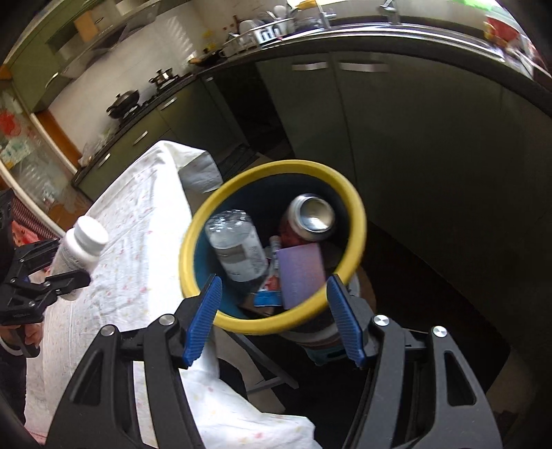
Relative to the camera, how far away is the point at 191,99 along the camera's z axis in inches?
50.49

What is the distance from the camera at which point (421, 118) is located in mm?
314

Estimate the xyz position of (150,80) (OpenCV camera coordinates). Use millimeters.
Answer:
(-986, -1163, 1189)

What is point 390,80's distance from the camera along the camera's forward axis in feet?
1.010

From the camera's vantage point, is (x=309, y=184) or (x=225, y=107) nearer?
(x=309, y=184)

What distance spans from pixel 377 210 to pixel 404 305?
37.5cm

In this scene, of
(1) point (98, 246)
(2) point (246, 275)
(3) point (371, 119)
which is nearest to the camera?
(1) point (98, 246)

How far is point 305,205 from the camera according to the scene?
10.43 inches

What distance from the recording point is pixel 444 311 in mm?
542

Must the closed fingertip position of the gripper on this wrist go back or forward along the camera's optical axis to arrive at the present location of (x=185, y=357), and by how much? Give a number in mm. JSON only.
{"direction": "back", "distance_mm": 70}

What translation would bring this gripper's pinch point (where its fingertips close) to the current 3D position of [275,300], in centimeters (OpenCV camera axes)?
(0.2, 5.8, 12.9)

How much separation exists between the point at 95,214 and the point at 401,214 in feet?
2.966

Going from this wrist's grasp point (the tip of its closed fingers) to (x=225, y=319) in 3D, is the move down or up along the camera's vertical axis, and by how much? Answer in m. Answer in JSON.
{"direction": "down", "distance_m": 0.053}

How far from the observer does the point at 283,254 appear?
26.1 cm

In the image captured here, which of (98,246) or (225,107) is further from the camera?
(225,107)

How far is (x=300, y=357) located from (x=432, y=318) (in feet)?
1.681

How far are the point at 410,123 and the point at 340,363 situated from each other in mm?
757

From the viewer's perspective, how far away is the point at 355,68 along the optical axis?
13.54 inches

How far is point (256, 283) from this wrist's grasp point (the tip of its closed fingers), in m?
0.189

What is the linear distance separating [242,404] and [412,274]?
769 millimetres

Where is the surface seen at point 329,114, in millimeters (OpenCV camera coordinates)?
(171, -339, 566)

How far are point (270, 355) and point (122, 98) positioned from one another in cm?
193.4

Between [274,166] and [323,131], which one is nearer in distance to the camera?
[274,166]

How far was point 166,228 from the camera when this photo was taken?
0.259 metres

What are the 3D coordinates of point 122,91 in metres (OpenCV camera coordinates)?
(-1.365, -1.210, 1.248)

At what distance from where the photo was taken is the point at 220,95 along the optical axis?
1.176 metres

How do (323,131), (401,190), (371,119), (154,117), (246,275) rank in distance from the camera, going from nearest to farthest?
(246,275)
(371,119)
(401,190)
(323,131)
(154,117)
